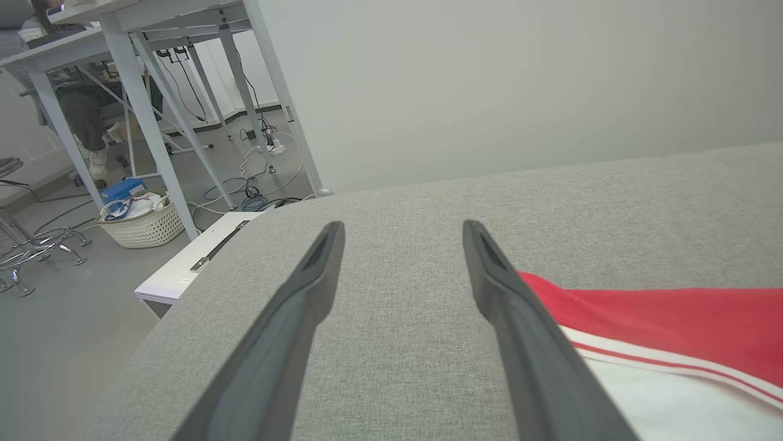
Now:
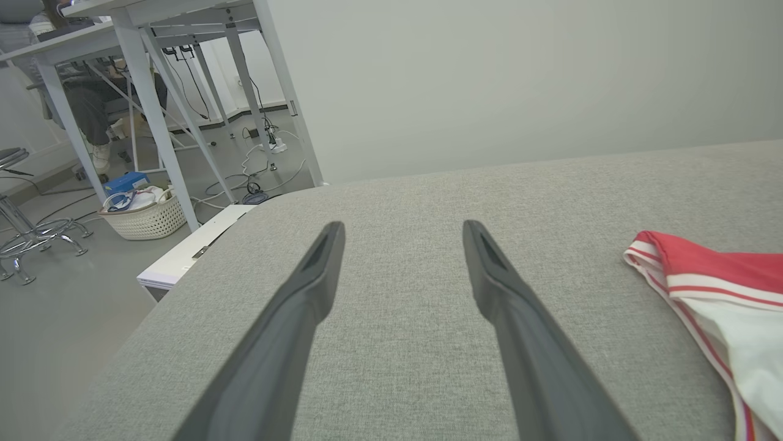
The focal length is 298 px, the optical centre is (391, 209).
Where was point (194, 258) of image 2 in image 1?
[193, 271]
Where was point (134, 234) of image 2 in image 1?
[133, 242]
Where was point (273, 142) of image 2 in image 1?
[270, 143]
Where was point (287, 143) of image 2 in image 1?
[285, 144]
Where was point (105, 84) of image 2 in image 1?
[99, 88]
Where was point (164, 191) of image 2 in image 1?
[161, 197]
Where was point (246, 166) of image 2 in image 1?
[244, 169]
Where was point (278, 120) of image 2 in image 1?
[275, 121]
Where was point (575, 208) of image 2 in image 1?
[589, 225]
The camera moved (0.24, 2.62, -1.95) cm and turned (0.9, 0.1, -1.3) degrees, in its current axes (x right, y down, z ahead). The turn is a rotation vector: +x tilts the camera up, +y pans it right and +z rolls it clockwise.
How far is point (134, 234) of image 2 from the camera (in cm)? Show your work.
In image 1: (133, 242)
Lens distortion: too large to triangulate
Estimated depth ~ 122.7 cm
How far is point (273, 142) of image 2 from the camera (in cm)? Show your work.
In image 1: (270, 143)
Lens distortion: small
Corrected for the turn = (270, 143) rotated by (-0.9, -0.1, 1.3) degrees = (271, 145)
Disparity in y = 145 - 142 = 3 px, too small to triangulate
Estimated depth ~ 203.1 cm
